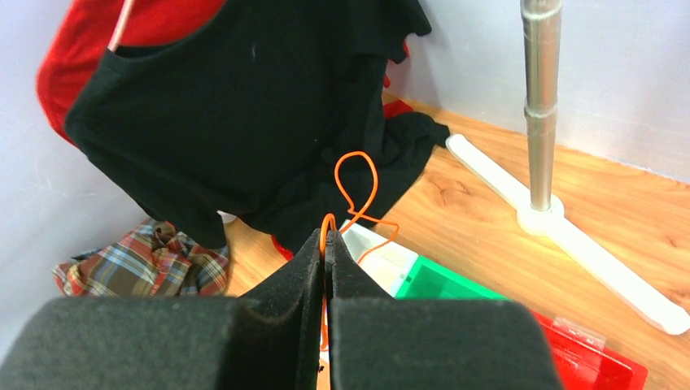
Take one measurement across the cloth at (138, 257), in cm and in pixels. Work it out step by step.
Actual size ≈ 25.5 cm
Endpoints: (72, 257), (227, 257)
Size in the image = 227 − 72 = 155 px
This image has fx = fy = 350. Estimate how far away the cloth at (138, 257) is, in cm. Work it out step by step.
Distance from the camera = focal length × actual size / size in the image = 350 × 25.5 / 155 = 57.6 cm
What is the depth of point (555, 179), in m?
0.52
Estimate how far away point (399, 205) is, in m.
0.59
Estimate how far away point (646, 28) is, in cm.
34.5
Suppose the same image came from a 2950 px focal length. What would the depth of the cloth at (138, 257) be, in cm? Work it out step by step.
Distance from the camera = focal length × actual size / size in the image = 2950 × 25.5 / 155 = 485.3 cm
